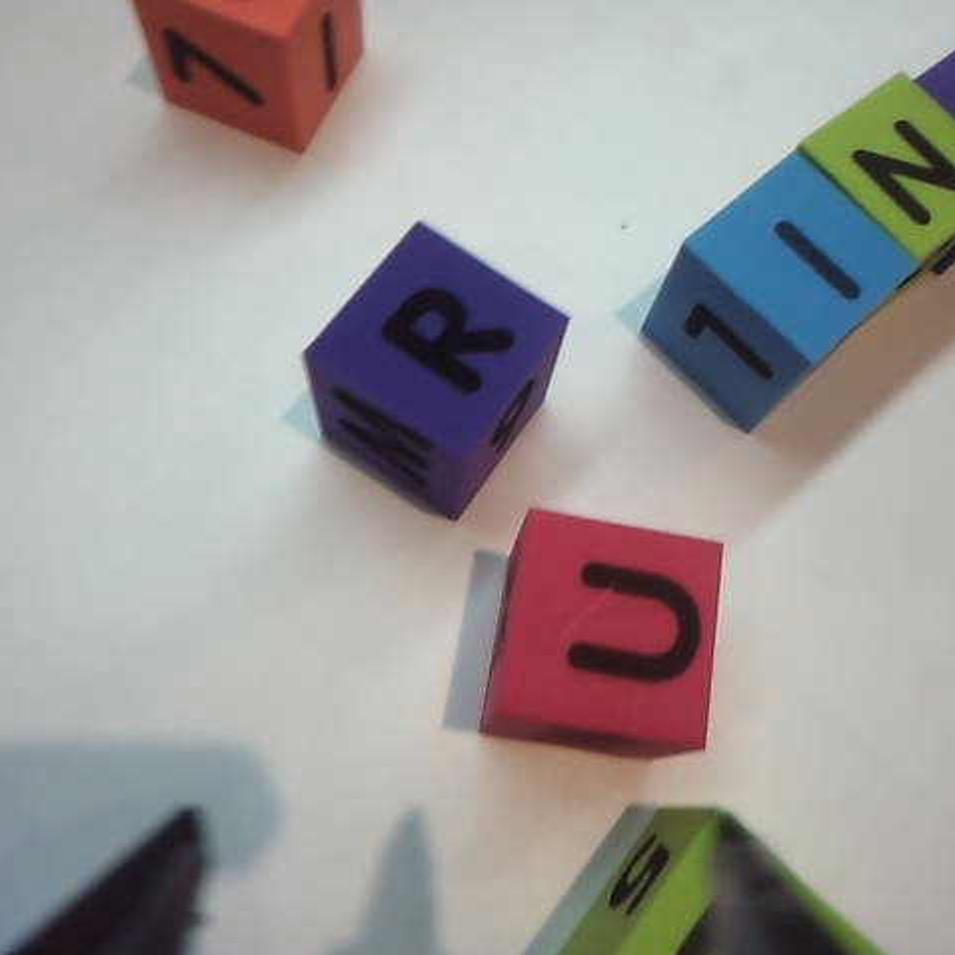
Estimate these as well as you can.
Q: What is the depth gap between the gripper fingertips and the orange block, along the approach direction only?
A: About 24 cm along the axis.
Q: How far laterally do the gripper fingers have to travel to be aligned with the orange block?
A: 8 cm left.
